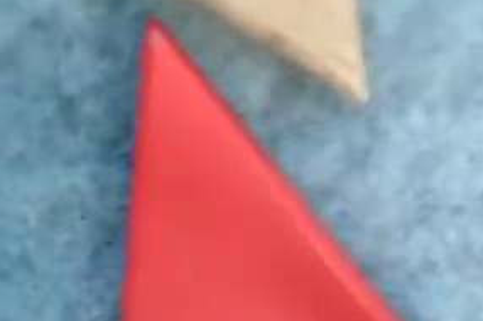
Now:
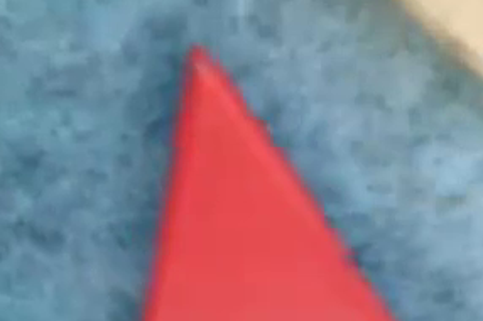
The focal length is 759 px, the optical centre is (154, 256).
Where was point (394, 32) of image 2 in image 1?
[228, 37]
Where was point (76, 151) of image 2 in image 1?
out of view
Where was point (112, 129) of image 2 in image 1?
out of view
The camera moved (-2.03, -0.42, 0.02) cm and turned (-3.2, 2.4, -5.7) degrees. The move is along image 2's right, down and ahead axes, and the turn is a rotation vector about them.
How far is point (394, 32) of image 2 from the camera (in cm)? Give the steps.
In image 1: (228, 37)
Lens distortion: small
Corrected for the turn = (228, 37) rotated by (3.2, -2.4, 5.7) degrees = (221, -2)
Shift in x = 221 − 394 = -173 px
Pixels from centre = 221 − 154 = 67 px
Depth = (focal length × move right − pixels from centre × move ahead) / shift = (759 × (-2.03) − 67 × 0.02) / (-173) = (-1540.77 − 1.34) / (-173) = -1542.11 / (-173) = 8.9 cm
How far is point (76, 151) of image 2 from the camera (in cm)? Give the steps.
In image 1: out of view, so can't triangulate
Depth ≈ 9.9 cm
